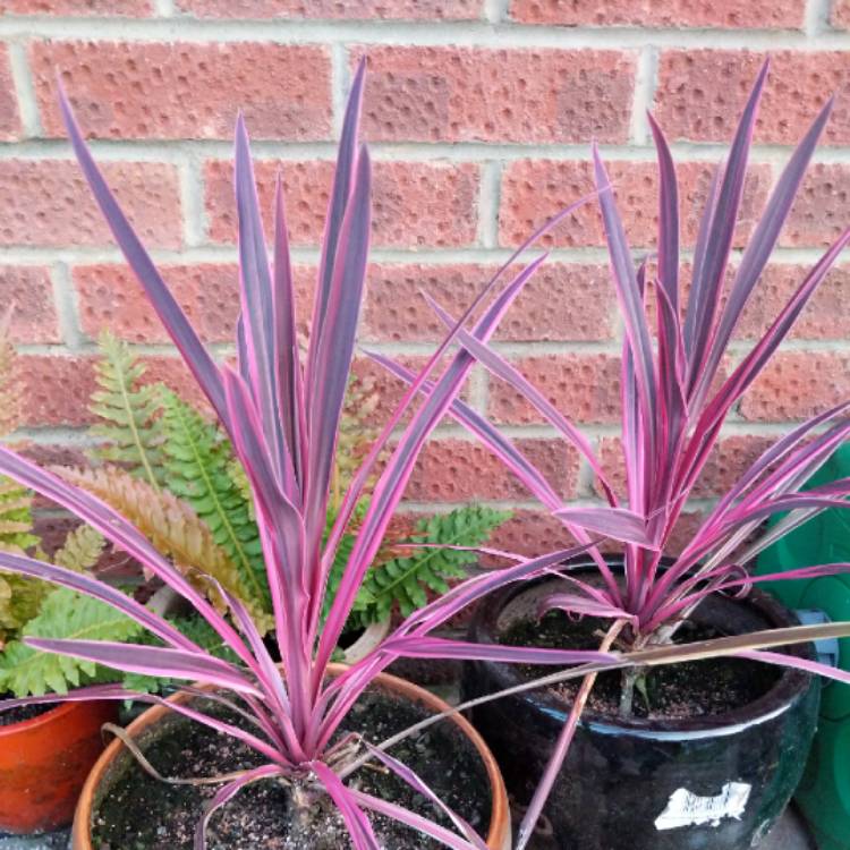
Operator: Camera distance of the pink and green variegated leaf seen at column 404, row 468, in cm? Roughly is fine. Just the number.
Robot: 79
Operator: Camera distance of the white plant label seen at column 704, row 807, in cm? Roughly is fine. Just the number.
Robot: 84
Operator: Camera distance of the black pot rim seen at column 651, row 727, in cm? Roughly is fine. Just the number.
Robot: 82
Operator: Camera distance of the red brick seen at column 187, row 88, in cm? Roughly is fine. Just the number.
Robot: 97
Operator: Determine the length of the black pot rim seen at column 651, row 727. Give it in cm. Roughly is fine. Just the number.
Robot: 21
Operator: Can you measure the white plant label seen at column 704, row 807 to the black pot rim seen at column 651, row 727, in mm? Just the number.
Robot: 69
